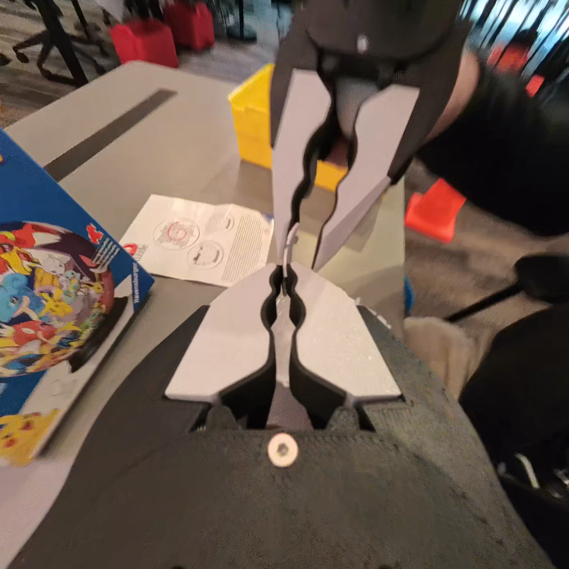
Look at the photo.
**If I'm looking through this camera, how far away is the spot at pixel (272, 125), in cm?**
13.7 cm

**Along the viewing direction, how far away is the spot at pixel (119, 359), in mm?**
258 mm

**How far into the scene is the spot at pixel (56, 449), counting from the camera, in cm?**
21.2 cm

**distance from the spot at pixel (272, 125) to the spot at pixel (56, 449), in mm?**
317 mm

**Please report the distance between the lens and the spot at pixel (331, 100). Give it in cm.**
12.7 cm

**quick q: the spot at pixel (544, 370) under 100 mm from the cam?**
no

